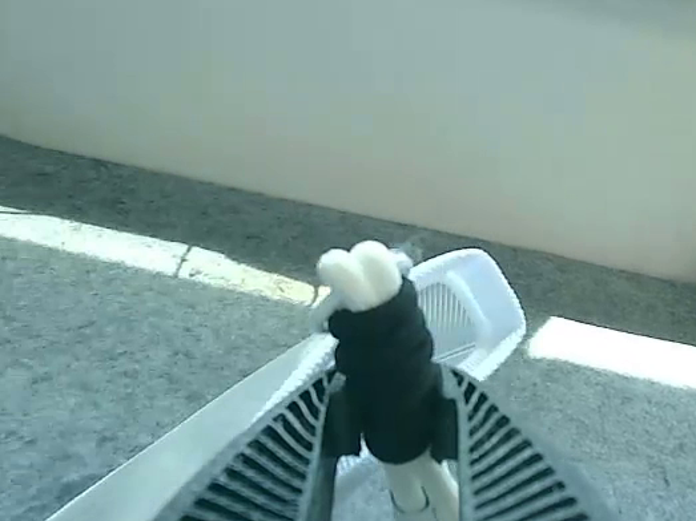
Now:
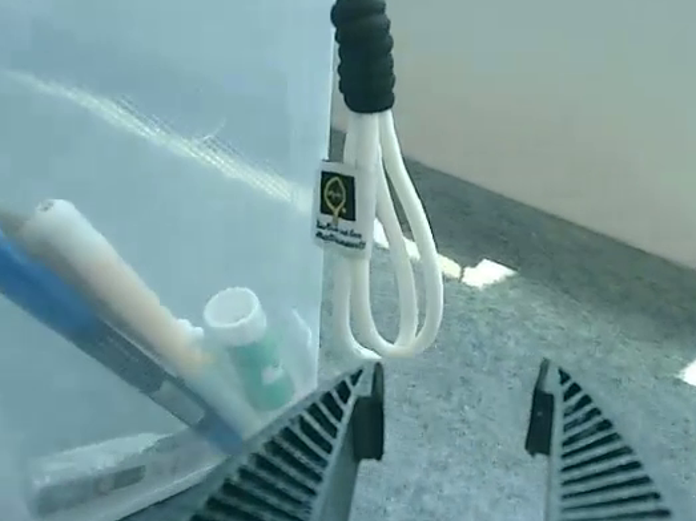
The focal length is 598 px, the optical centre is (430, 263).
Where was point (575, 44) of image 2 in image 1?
[381, 64]
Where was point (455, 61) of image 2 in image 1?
[274, 93]
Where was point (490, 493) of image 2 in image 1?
[364, 491]
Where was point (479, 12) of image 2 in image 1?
[287, 45]
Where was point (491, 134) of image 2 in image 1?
[324, 157]
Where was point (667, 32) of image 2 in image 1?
[458, 45]
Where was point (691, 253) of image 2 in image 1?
[523, 235]
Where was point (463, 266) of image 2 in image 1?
[316, 286]
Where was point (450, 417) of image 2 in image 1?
hidden
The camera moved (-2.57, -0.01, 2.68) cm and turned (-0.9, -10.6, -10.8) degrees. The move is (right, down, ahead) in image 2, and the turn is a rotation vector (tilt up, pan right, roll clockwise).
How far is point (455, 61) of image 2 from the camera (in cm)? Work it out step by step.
In image 1: (274, 93)
Lens distortion: small
With the camera's turn undone = (274, 93) rotated by (0.9, 10.6, 10.8) degrees = (421, 72)
Parallax in x = 421 - 455 = -34 px
Pixels from centre = 421 - 430 = -9 px
Depth = (focal length * move right - pixels from centre * move ahead) / parallax = (598 * (-2.57) - (-9) * 2.68) / (-34) = (-1536.86 - (-24.12)) / (-34) = -1512.74 / (-34) = 44.5 cm
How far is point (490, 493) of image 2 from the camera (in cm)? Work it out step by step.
In image 1: (364, 491)
Lens distortion: small
With the camera's turn undone = (364, 491) rotated by (0.9, 10.6, 10.8) degrees = (434, 472)
Parallax in x = 434 - 490 = -56 px
Pixels from centre = 434 - 430 = 4 px
Depth = (focal length * move right - pixels from centre * move ahead) / parallax = (598 * (-2.57) - 4 * 2.68) / (-56) = (-1536.86 - 10.72) / (-56) = -1547.58 / (-56) = 27.6 cm
